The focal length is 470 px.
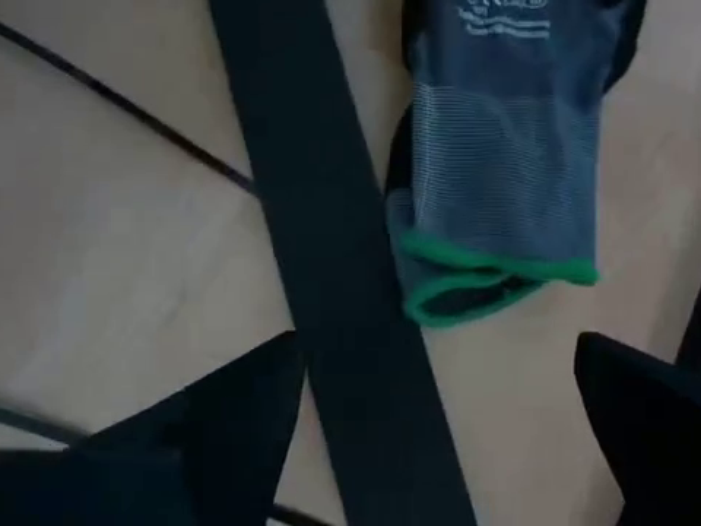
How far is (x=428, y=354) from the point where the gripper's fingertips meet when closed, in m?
0.12

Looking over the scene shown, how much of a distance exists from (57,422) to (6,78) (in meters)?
0.15

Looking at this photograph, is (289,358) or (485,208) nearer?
(289,358)

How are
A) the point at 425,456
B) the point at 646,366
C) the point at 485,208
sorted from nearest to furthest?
the point at 646,366
the point at 485,208
the point at 425,456

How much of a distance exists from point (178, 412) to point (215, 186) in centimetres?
16.9

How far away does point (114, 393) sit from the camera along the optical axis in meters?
0.20

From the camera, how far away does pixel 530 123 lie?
19.1cm

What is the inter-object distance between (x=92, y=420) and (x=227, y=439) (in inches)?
6.44

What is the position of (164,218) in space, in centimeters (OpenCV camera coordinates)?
(-8.2, -2.0, 21.9)

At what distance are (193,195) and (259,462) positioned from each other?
6.44 inches

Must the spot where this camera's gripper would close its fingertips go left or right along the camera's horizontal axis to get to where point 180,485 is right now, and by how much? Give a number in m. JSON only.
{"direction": "left", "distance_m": 0.041}

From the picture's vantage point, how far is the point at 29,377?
20.3cm

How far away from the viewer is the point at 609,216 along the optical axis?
0.25m

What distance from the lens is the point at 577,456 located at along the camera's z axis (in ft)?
0.74

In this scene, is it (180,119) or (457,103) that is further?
(180,119)

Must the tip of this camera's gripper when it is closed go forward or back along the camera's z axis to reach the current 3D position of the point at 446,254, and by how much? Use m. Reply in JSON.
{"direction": "forward", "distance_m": 0.080}

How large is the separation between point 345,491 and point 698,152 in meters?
0.27

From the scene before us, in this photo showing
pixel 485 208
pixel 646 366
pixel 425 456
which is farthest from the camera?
pixel 425 456

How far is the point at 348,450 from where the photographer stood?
0.695 feet

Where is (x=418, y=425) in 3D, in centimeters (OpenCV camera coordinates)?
(3.2, 7.5, 21.7)

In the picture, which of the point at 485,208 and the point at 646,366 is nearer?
the point at 646,366

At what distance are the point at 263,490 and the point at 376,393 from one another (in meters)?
0.14

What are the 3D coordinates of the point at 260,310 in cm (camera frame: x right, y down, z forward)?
(-4.0, 2.1, 21.7)

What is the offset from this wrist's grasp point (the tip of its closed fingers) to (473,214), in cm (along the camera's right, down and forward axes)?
(3.0, -3.9, 8.2)

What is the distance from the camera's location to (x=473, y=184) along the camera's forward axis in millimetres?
190

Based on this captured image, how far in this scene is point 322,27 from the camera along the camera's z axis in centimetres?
24.0

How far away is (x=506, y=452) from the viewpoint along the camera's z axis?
22.1 cm
